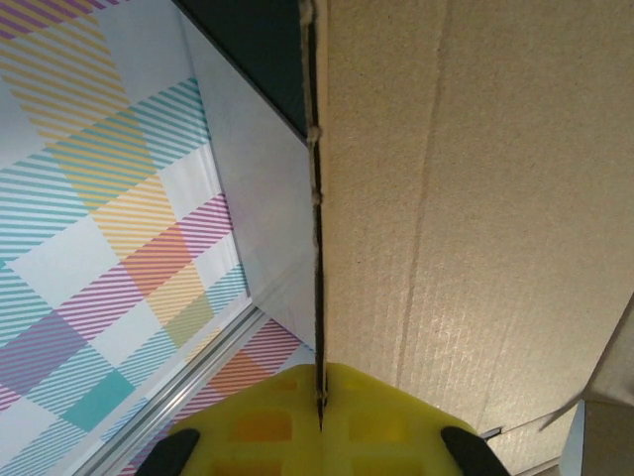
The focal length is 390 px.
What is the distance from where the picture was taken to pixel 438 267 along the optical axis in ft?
0.401

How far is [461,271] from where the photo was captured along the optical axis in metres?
0.125

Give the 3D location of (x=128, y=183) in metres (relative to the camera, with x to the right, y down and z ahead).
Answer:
(-0.206, -0.062, 0.434)

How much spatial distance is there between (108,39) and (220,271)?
39.9cm

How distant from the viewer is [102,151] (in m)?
0.390

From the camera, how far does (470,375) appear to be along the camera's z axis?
0.510ft

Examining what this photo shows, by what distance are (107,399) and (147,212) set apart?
0.326 meters

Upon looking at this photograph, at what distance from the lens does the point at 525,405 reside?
18.1cm

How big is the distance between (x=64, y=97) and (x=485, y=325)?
0.376 m

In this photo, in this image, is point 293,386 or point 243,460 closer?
point 243,460

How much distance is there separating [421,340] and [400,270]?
0.035m

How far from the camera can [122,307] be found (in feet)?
1.727

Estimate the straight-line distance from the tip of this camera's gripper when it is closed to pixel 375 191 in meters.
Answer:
0.051

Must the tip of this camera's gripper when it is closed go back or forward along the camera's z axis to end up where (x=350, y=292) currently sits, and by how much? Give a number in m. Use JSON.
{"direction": "forward", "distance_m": 0.026}

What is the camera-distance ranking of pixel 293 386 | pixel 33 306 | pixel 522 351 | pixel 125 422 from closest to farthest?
pixel 293 386, pixel 522 351, pixel 33 306, pixel 125 422

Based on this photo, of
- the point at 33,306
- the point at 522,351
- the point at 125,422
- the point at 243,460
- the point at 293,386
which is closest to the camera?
the point at 243,460

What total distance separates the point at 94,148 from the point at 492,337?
15.36 inches

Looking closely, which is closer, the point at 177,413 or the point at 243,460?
the point at 243,460

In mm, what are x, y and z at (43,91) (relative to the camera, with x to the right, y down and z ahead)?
(-226, -124, 323)

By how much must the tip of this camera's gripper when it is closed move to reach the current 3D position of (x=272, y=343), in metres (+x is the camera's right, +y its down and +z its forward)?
(-0.082, 0.177, 0.701)

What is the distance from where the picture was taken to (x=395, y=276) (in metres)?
0.120

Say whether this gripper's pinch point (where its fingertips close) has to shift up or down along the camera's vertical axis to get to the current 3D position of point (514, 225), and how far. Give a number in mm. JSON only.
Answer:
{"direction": "up", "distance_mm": 39}

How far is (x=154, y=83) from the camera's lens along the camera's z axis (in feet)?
1.300

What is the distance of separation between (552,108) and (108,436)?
2.533 ft

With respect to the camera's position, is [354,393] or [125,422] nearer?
[354,393]

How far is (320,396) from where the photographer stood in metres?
0.073

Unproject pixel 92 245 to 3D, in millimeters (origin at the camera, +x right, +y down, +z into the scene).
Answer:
(-249, 7, 438)
